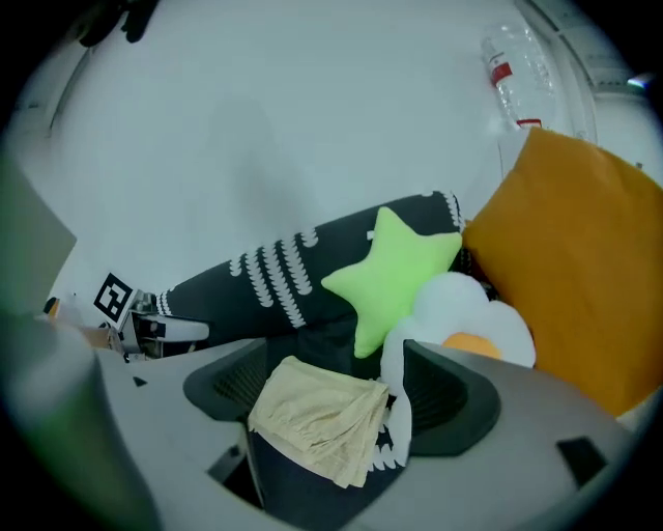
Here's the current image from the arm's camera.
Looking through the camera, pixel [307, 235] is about 45.3 centimeters away.
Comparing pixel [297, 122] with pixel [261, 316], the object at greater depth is pixel [261, 316].
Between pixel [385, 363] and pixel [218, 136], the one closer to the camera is pixel [385, 363].
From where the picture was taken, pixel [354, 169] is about 42.2 centimeters away.
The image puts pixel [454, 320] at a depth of 21.2 centimeters.
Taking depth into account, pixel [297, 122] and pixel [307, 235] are 33.8 centimeters apart.
